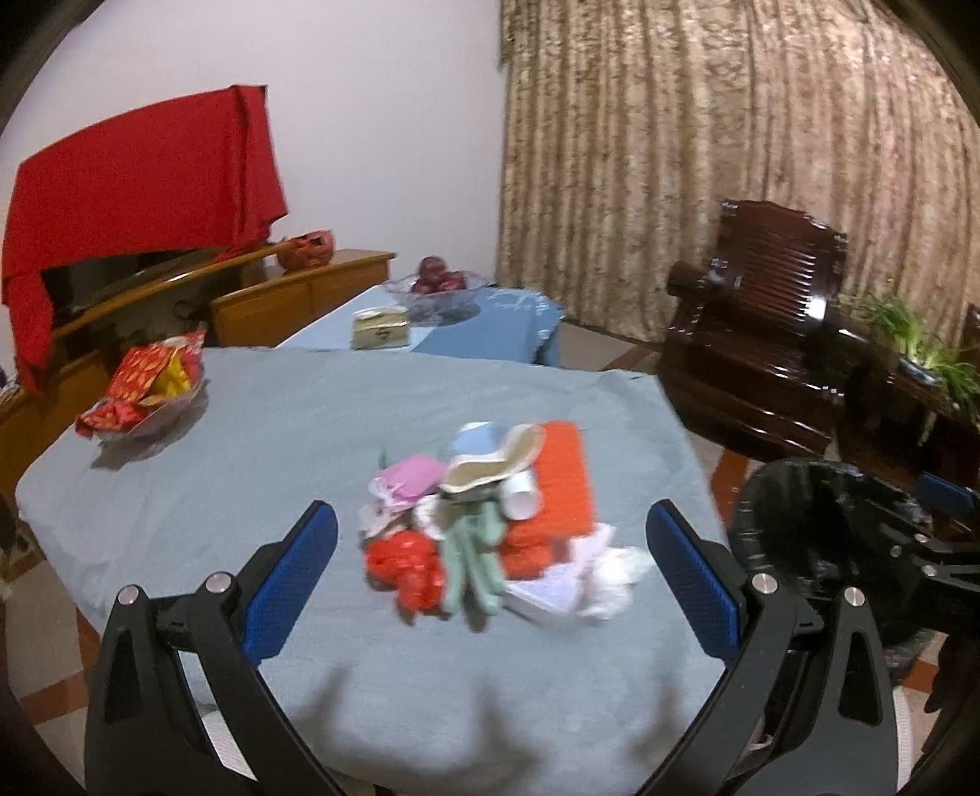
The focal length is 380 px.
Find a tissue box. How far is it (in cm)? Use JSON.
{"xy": [380, 327], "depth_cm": 72.2}
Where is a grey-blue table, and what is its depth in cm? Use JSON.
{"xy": [244, 465], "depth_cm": 41.6}
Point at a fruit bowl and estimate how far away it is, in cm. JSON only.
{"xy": [438, 291], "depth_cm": 88.2}
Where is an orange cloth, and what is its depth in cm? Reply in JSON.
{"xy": [561, 483], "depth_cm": 29.5}
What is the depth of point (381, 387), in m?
0.597
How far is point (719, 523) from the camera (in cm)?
31.7
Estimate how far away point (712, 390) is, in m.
1.236
